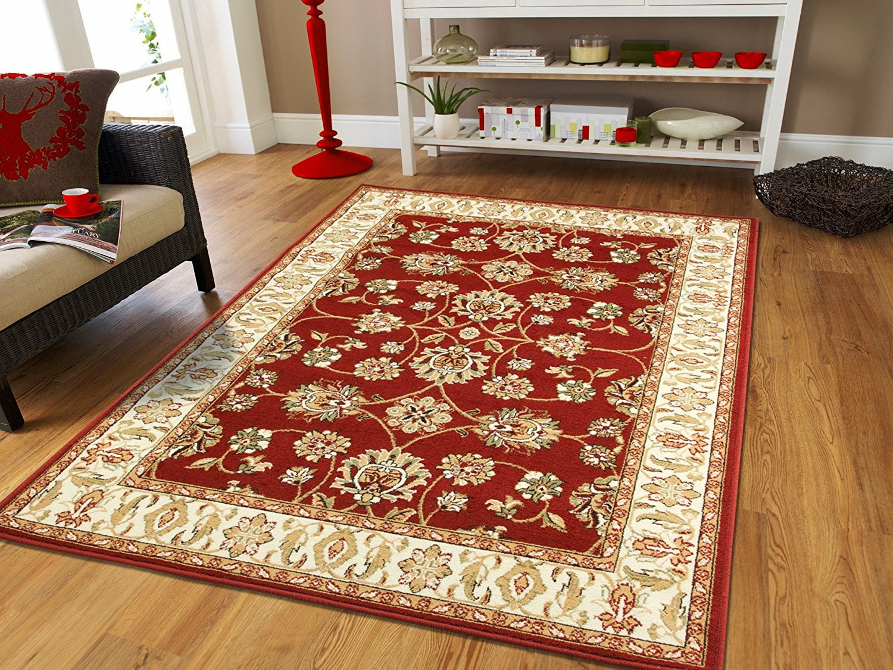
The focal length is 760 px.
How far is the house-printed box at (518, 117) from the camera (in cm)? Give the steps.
Edge pixels: (478, 117), (549, 119)
Real span ≈ 34.6 cm
Span in the image = √((549 − 478)² + (119 − 117)²) = 71 px
Distance = focal length × real span / span in the image = 760 × 34.6 / 71 = 370.4 cm
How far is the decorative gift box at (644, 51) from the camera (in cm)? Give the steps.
Edge pixels: (619, 48), (669, 48)
Real span ≈ 22.5 cm
Span in the image = 669 − 619 = 50 px
Distance = focal length × real span / span in the image = 760 × 22.5 / 50 = 342.0 cm
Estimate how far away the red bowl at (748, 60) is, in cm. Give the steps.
Edge pixels: (734, 56), (766, 56)
Real span ≈ 13.8 cm
Span in the image = 766 − 734 = 32 px
Distance = focal length × real span / span in the image = 760 × 13.8 / 32 = 327.8 cm
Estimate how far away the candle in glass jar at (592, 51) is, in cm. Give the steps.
Edge pixels: (569, 49), (610, 49)
Real span ≈ 18.8 cm
Span in the image = 610 − 569 = 41 px
Distance = focal length × real span / span in the image = 760 × 18.8 / 41 = 348.5 cm
